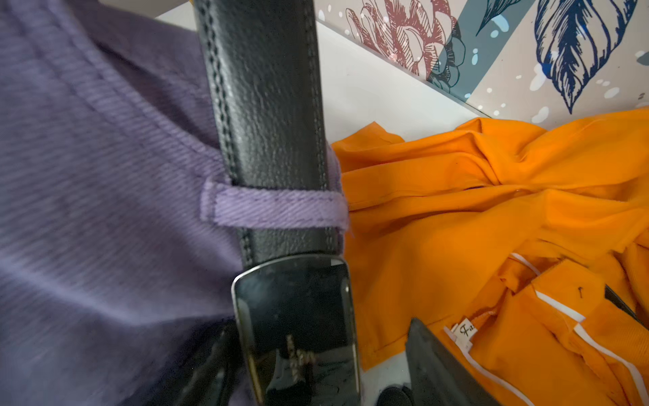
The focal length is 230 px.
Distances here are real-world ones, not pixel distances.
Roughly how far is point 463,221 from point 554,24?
0.315 metres

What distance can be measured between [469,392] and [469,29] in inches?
19.59

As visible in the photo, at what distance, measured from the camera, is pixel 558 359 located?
9.84 inches

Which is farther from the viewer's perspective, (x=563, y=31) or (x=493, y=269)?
(x=563, y=31)

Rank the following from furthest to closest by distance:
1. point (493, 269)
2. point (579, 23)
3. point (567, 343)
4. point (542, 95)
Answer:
point (542, 95) > point (579, 23) > point (567, 343) > point (493, 269)

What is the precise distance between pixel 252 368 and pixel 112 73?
94mm

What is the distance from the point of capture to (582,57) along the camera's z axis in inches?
12.74

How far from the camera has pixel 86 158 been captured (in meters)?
0.064

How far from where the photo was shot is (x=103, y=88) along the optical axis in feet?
0.213

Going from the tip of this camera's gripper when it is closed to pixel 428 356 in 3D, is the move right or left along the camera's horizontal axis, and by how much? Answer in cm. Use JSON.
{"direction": "right", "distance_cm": 3.5}

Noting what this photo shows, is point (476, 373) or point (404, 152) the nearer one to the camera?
point (476, 373)

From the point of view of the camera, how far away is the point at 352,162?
0.329m

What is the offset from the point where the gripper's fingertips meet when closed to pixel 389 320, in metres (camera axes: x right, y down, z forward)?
(0.067, 0.063, 0.136)

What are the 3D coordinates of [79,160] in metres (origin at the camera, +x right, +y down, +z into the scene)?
(-0.068, -0.010, 0.063)

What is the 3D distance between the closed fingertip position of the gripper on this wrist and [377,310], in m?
0.160

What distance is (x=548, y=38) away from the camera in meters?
0.333

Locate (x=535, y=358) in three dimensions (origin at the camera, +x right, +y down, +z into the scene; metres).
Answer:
(0.234, 0.162, 0.250)

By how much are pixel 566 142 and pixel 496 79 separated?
0.167 metres

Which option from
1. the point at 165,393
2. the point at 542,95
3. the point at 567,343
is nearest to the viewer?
the point at 165,393

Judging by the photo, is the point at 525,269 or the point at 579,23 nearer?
the point at 525,269

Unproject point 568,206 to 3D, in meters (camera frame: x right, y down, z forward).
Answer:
(0.272, 0.006, 0.251)

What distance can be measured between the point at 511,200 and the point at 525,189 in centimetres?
3.9

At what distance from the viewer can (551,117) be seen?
0.386 metres

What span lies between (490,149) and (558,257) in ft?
0.438

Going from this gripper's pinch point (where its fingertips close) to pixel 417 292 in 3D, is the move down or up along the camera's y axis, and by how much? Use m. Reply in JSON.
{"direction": "down", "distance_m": 0.038}

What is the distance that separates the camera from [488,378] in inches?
9.17

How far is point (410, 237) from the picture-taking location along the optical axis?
0.260 metres
